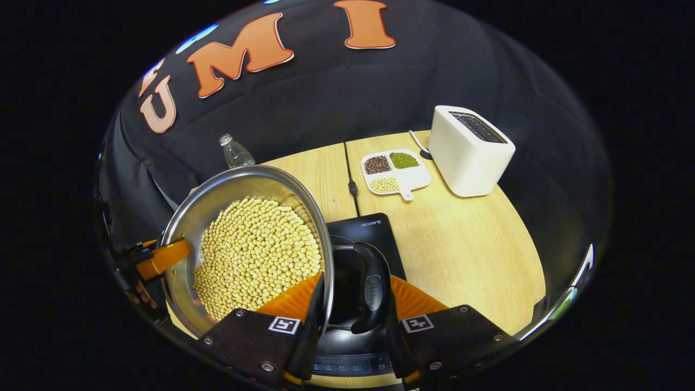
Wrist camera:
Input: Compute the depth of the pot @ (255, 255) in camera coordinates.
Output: 18 cm.
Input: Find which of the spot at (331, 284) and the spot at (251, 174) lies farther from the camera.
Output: The spot at (251, 174).
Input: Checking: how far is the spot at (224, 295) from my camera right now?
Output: 15 cm.
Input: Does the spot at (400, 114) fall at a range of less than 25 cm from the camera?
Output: No.
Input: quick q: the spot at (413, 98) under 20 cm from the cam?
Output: No.
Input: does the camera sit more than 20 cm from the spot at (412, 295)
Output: No.
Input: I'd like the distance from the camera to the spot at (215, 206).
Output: 21 cm.
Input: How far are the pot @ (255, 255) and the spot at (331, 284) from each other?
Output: 12 cm.
